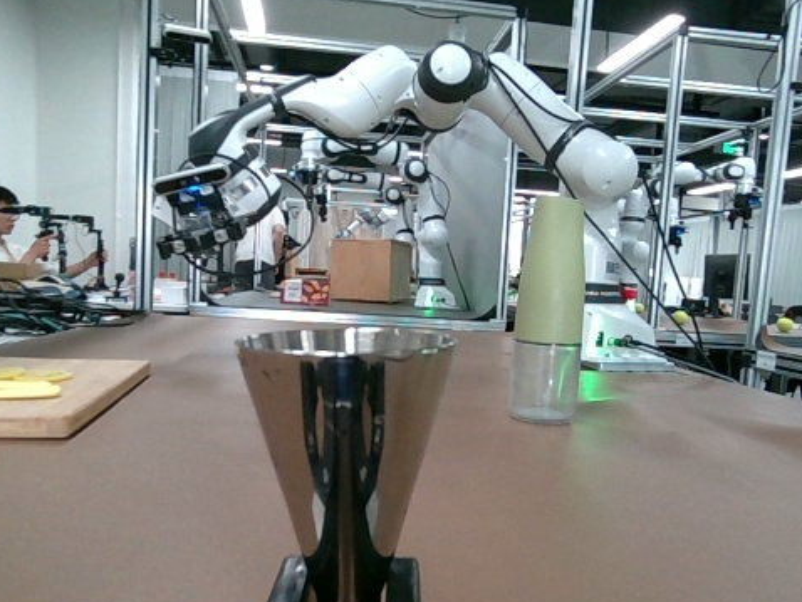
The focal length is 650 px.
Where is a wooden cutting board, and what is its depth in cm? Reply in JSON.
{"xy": [99, 384], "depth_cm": 65.0}
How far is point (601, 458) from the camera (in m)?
0.544
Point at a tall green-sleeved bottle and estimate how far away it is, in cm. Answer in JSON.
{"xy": [546, 361], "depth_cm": 66.6}
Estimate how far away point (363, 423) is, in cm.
11.8
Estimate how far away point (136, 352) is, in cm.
102.1
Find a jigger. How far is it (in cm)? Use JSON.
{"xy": [344, 394], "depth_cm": 11.6}
